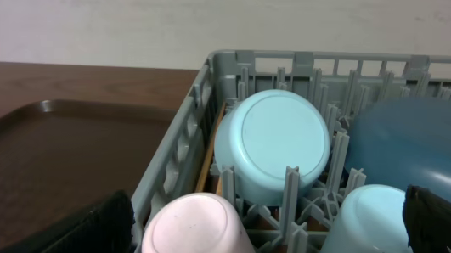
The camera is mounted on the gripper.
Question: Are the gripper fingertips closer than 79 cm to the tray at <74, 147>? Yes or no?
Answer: Yes.

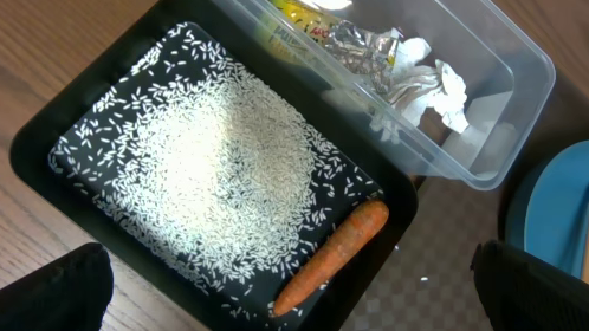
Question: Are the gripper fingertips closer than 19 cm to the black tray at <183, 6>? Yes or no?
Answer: No.

